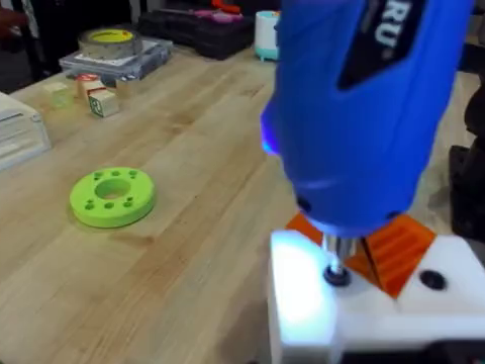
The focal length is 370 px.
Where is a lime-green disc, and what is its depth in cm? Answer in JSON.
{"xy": [112, 198], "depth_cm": 41.6}
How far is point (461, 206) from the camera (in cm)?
43.5
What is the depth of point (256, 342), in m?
0.30
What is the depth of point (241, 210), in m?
0.42
